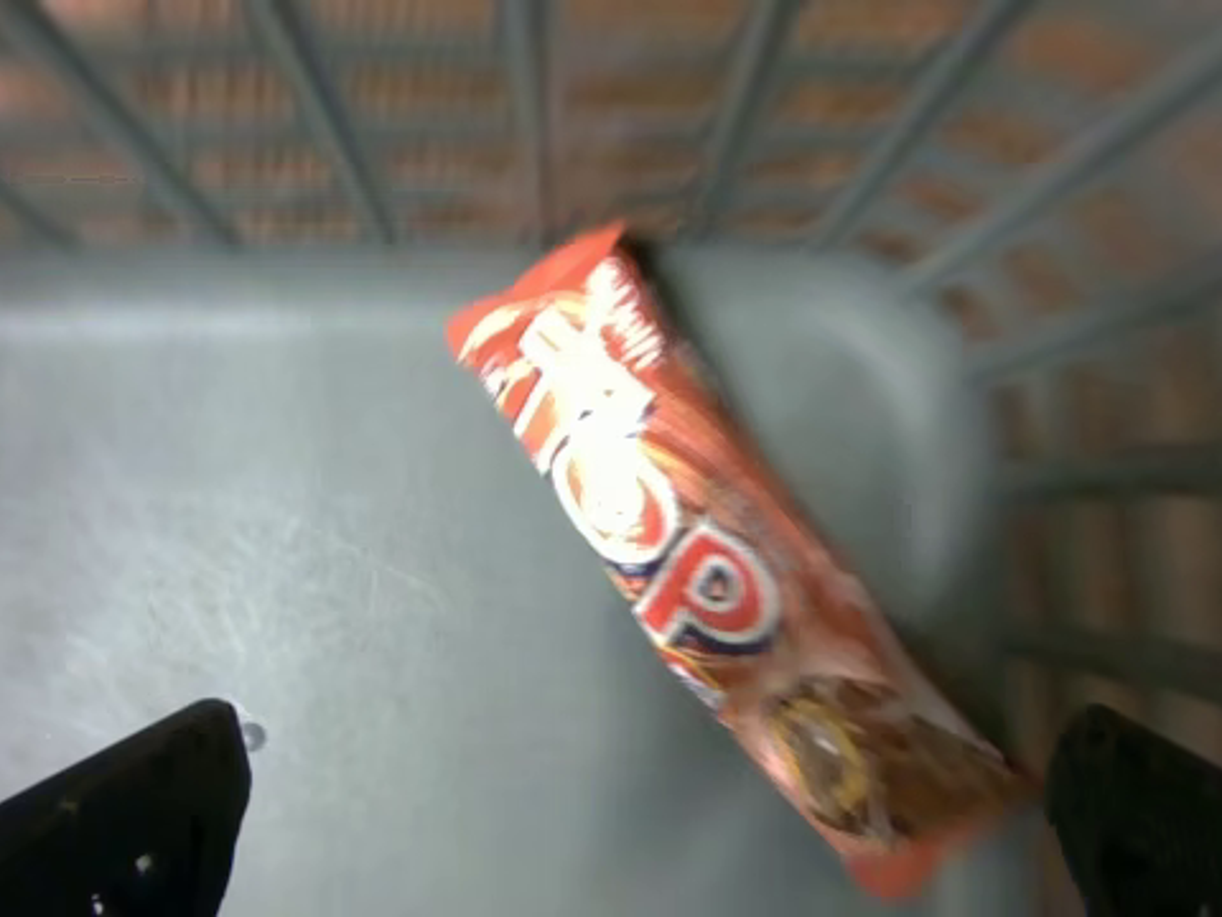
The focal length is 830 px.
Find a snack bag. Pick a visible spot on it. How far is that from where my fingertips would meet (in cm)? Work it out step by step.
Where the fingertips would meet: at (633, 753), depth: about 9.5 cm
Snack bag: at (752, 610), depth: about 19.4 cm
Ahead = object depth - fingertip depth = 19.4 - 9.5 = 9.9 cm
Right of the fingertips: about 2.7 cm
Down from the fingertips: about 0.1 cm
Straight-line distance = sqrt(ahead^2 + right^2 + down^2) = sqrt(9.9^2 + 2.7^2 + 0.1^2) = 10.3 cm
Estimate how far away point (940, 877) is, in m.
0.203
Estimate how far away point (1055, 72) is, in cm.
13.3
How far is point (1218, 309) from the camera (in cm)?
13.6
